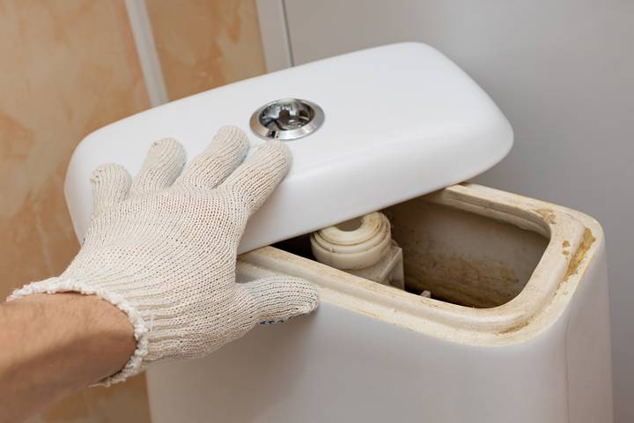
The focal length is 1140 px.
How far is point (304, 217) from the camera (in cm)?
82.9
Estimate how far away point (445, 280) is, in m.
0.922
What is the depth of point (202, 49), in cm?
113.1
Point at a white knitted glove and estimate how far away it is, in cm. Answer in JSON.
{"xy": [180, 248], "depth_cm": 75.0}
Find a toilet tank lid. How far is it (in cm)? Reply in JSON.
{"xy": [346, 155], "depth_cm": 83.1}
